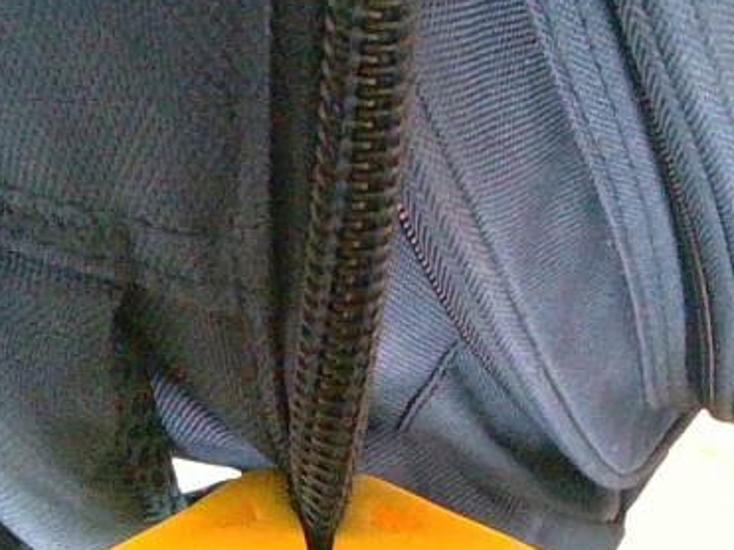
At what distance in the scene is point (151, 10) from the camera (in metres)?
0.068

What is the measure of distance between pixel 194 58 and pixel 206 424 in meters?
0.042

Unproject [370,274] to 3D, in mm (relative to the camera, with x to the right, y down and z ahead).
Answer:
(0, 0, 76)

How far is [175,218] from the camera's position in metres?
0.076

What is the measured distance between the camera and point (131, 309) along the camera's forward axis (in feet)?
0.269

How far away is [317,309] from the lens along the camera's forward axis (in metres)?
0.077

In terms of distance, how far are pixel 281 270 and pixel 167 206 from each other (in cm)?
1.3

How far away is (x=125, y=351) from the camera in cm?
8.4

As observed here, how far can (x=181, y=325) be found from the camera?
0.082 m

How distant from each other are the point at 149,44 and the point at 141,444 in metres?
0.045

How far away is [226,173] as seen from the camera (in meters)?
0.074

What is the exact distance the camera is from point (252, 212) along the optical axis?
7.5cm

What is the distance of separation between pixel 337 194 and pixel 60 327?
0.112ft

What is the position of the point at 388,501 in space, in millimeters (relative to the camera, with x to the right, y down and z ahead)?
(2, 24, 85)

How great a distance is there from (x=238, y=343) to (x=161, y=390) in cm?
1.3

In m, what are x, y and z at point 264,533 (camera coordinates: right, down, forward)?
(-0.010, 0.025, 0.076)

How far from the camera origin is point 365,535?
0.253 feet

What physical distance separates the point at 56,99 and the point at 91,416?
0.116 ft
